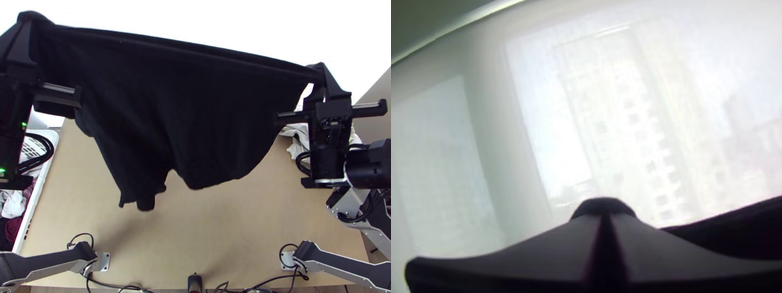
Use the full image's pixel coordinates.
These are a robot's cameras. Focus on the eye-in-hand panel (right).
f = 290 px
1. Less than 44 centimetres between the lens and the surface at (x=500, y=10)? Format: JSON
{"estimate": false}
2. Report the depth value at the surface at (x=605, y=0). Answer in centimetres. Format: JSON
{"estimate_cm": 76.7}
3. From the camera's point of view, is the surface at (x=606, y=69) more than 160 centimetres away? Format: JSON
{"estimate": false}
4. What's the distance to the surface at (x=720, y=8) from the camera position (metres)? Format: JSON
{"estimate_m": 0.722}
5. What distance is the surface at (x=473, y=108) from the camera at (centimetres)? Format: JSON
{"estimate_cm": 77.5}
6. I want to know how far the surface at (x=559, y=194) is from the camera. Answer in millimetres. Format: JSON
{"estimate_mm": 713}
